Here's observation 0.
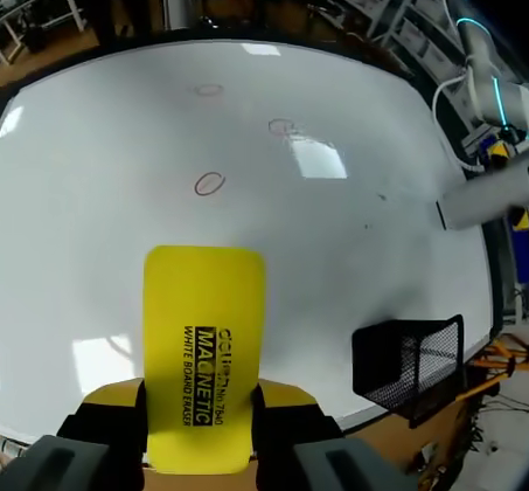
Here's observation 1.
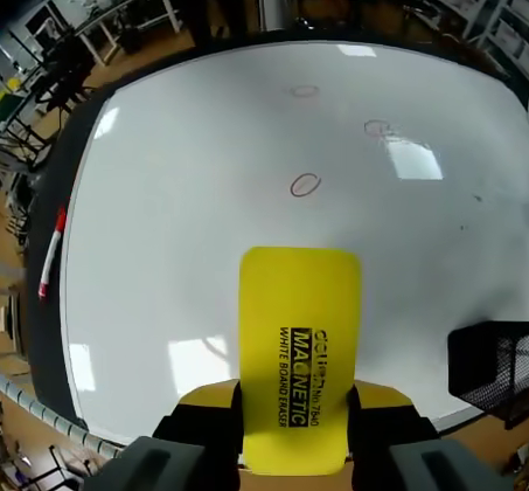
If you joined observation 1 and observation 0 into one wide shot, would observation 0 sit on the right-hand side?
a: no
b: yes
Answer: b
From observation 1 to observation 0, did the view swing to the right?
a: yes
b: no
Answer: a
